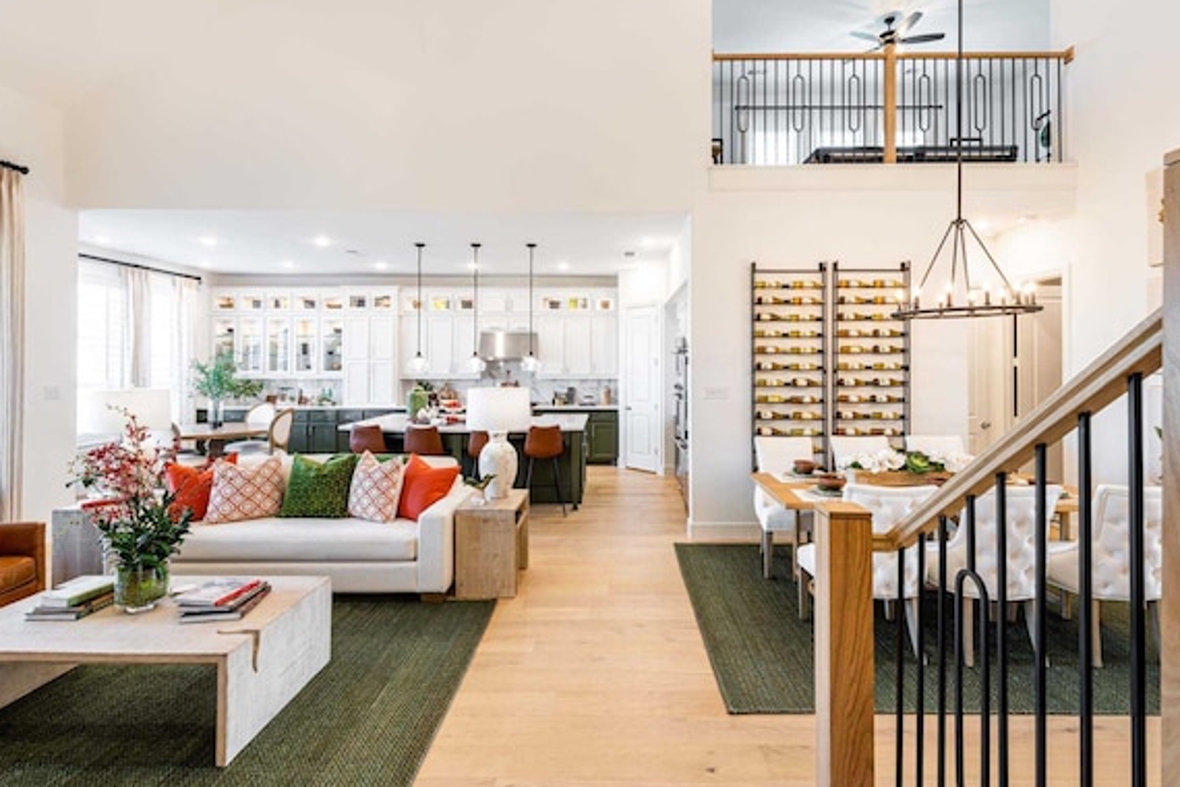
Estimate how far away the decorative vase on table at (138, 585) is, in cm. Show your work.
Edge pixels: (114, 588), (168, 588)
Actual span ≈ 21.4 cm
Span in the image = 168 - 114 = 54 px
Focal length ≈ 700 px
Distance = focal length * actual span / span in the image = 700 * 21.4 / 54 = 277.4 cm
